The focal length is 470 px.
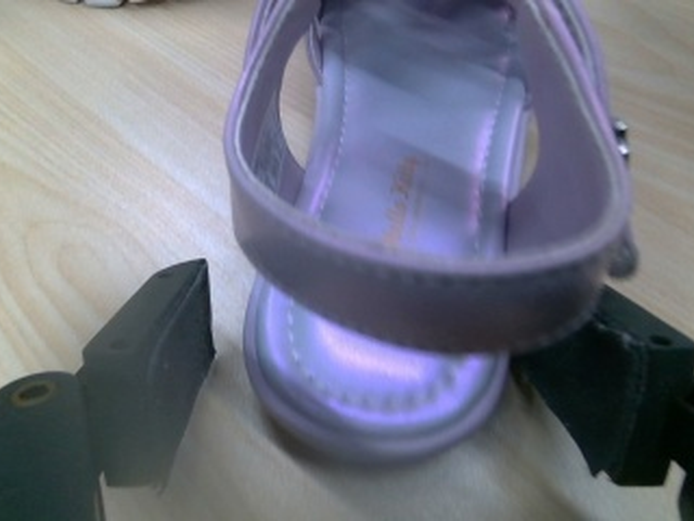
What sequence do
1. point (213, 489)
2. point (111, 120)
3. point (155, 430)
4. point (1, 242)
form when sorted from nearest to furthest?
point (155, 430) → point (213, 489) → point (1, 242) → point (111, 120)

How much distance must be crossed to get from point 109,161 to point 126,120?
18 millimetres

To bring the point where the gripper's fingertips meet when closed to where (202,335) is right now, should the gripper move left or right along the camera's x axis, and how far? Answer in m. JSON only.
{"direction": "left", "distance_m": 0.029}

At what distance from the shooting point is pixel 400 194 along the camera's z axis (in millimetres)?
98

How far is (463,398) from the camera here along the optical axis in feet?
0.310

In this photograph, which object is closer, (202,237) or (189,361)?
(189,361)

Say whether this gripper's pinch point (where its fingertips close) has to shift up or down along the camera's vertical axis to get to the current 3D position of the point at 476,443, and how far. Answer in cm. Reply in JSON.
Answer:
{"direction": "down", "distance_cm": 3.2}

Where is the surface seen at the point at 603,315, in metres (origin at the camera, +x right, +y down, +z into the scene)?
(0.038, 0.008, 0.072)

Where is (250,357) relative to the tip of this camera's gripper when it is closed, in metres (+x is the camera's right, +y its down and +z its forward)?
(-0.023, 0.014, -0.012)

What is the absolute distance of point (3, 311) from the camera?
113 millimetres

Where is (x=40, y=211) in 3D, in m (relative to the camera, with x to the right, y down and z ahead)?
(-0.088, -0.014, 0.129)

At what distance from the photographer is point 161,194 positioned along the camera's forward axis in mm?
132

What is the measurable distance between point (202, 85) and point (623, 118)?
132 mm

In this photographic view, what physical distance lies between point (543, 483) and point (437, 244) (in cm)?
5.2

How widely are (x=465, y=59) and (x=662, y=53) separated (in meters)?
0.094

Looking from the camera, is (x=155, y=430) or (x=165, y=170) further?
(x=165, y=170)

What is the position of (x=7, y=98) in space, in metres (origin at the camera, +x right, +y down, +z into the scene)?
(-0.116, -0.055, 0.153)

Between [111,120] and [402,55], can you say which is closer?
[402,55]

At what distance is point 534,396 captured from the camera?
10.3cm

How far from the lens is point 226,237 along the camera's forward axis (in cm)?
12.5

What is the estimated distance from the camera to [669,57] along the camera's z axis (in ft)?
0.520

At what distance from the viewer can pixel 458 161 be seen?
10.1 centimetres

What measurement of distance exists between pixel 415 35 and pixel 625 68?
8.6cm

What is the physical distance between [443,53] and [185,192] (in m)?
0.078

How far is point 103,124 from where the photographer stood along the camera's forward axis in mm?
147

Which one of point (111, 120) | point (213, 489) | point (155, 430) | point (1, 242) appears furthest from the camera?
point (111, 120)

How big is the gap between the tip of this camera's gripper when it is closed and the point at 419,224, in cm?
2.5
